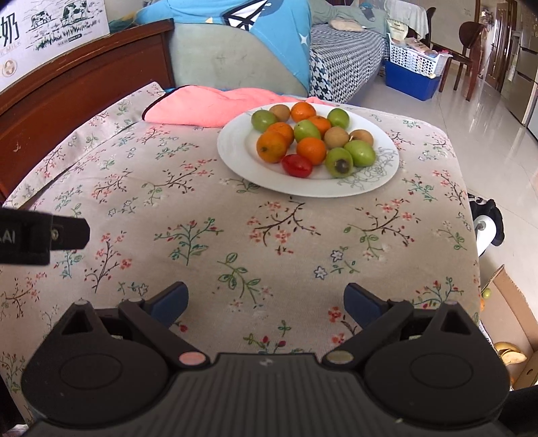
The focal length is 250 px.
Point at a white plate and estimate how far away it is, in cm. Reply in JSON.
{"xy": [235, 151], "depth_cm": 25.5}
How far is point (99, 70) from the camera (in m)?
0.313
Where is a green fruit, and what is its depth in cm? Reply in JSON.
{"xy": [339, 163], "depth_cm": 21.1}
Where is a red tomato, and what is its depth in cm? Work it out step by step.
Location: (297, 165)
Opposite edges: (291, 175), (301, 156)
Size in pixels = sqrt((301 - 291)^2 + (175 - 156)^2) = 21 px
Physical size ≈ 2.0 cm
Distance from the camera = focal length * physical size / size in pixels = 250 * 2.0 / 21 = 23.8 cm
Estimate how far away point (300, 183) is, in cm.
21.7
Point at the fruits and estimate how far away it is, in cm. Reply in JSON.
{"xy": [311, 141], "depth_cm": 23.0}
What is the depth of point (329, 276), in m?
0.171
